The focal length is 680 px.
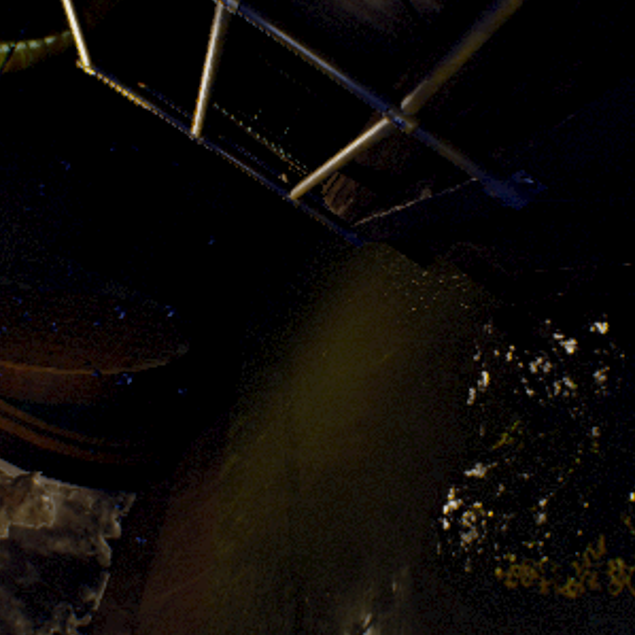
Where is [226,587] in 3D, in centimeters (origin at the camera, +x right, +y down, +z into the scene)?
(-58, 168, 431)

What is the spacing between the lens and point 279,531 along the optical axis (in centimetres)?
419

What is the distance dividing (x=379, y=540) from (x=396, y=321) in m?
1.88

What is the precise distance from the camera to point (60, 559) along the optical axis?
4896mm

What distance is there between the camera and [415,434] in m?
3.60

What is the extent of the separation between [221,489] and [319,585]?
2191 mm

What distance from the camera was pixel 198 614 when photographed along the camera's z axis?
169 inches

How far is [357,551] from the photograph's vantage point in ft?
11.3

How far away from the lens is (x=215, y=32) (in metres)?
1.61

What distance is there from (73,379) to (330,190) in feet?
9.76

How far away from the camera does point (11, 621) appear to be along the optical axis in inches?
166

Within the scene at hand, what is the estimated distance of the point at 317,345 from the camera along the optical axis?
6.50 meters

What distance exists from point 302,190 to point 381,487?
1.78 metres

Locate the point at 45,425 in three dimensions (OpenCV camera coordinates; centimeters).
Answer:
(-227, 89, 559)

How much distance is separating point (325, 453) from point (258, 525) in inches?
25.7

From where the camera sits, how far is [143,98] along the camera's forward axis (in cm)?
261

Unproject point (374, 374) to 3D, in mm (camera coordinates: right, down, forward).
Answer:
(376, 378, 4640)
